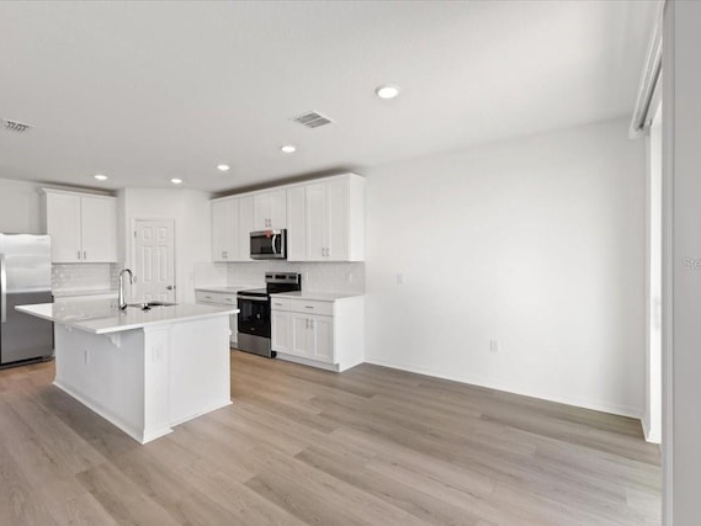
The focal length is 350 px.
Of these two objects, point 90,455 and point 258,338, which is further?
point 258,338

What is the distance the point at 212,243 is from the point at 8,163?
2.76 metres

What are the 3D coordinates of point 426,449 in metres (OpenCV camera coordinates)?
(0.55, 1.34, 2.53)

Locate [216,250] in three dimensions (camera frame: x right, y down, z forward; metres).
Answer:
(-2.36, -0.22, 6.20)

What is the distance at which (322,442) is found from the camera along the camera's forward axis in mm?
2613

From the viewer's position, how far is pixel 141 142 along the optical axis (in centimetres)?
357

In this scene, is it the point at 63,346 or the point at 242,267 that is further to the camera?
the point at 242,267

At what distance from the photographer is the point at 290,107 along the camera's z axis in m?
2.78

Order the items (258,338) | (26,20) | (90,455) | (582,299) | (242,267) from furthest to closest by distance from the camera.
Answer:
(242,267) > (258,338) > (582,299) > (90,455) > (26,20)

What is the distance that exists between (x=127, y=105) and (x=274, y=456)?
2.82 meters

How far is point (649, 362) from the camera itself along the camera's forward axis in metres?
2.69

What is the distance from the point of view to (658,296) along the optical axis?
268 centimetres

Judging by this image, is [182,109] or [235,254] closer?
[182,109]

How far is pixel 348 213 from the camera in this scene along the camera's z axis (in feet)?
14.6

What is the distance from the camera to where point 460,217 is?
3891 millimetres

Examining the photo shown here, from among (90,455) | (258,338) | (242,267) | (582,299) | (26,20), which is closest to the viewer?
(26,20)

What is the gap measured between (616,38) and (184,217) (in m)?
5.87

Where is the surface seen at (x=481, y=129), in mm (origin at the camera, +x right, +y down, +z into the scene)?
(1222, -1246, 3305)

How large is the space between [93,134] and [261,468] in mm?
3329

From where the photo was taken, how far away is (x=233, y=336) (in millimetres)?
5459

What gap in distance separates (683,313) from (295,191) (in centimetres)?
440

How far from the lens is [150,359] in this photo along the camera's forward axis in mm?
2723

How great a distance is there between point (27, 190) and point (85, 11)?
16.0 ft
